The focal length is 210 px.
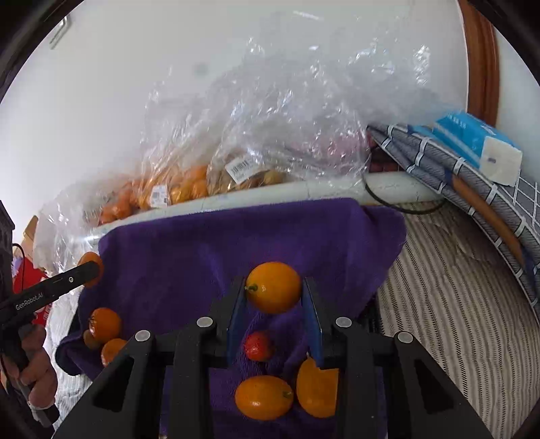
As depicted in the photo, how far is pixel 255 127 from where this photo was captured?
0.244 metres

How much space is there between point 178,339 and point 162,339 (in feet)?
0.039

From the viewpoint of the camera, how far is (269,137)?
23.3 cm

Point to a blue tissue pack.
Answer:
(473, 142)

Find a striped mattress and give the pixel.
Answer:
(456, 304)

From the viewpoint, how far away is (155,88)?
24.8 centimetres

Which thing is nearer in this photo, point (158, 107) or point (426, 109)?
point (426, 109)

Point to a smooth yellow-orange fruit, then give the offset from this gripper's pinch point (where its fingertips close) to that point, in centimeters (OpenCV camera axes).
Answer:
[273,287], offset (-0.1, -0.7, -2.4)

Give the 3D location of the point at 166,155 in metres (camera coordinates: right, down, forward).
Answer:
(-0.187, -0.129, 0.312)

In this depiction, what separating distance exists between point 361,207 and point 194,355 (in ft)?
0.524

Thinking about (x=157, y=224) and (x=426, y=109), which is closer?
(x=426, y=109)

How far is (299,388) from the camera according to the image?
3.53 inches

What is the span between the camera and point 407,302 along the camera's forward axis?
0.436ft

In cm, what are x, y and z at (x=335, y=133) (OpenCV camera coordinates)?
(6.4, -10.0, 19.2)

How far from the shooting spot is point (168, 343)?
0.067 m

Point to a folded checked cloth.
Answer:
(473, 189)

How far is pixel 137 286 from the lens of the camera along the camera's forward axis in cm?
20.4

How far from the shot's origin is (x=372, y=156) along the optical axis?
0.724ft

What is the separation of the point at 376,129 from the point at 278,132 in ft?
0.388

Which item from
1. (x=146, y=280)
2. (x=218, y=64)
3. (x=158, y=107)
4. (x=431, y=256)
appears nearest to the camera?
(x=431, y=256)

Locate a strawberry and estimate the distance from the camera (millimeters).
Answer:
(258,346), 119 millimeters

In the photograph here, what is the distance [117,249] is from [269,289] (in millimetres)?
260
